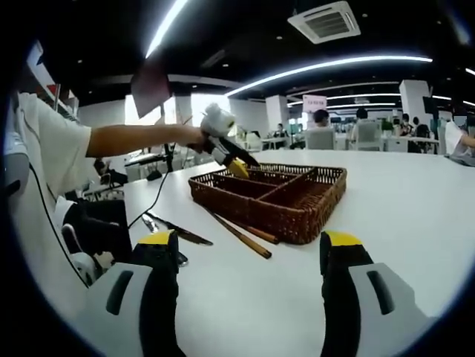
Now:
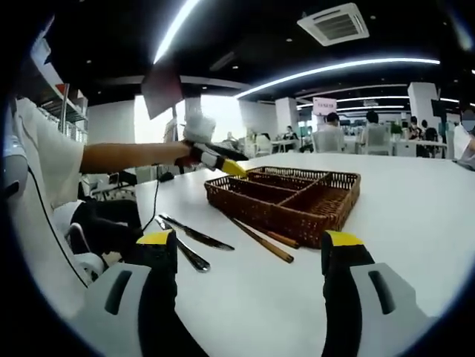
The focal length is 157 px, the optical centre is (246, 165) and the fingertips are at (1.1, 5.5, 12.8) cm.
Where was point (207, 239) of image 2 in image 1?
[187, 235]
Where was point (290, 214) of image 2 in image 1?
[268, 208]
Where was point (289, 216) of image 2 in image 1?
[267, 211]
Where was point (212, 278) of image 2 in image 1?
[190, 273]
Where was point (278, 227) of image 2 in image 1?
[258, 222]
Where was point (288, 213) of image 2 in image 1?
[265, 207]
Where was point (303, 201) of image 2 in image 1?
[284, 196]
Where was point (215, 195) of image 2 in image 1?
[197, 192]
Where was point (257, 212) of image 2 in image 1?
[237, 207]
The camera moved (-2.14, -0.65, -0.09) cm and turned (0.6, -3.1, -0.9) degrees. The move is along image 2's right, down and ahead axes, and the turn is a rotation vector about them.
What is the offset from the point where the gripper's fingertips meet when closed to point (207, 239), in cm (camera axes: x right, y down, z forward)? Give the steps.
In image 1: (187, 235)
Lens distortion: too large to triangulate
Depth by eye ~ 23.5 cm
Right of the camera ~ -6.4 cm
Down from the camera ~ 12.4 cm
From the fingertips = (right, down, depth) - fingertips = (-6.4, 12.4, 23.5) - (1.1, 5.5, 12.8) = (-7.5, 6.9, 10.7) cm
Between the fingers? no
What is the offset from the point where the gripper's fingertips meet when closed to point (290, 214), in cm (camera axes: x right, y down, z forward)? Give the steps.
In image 1: (268, 208)
Lens distortion: too large to triangulate
Depth by eye ~ 21.3 cm
Right of the camera ~ 6.4 cm
Down from the camera ~ 7.1 cm
From the fingertips = (right, down, depth) - fingertips = (6.4, 7.1, 21.3) - (1.1, 5.5, 12.8) = (5.3, 1.6, 8.5) cm
Between the fingers? no
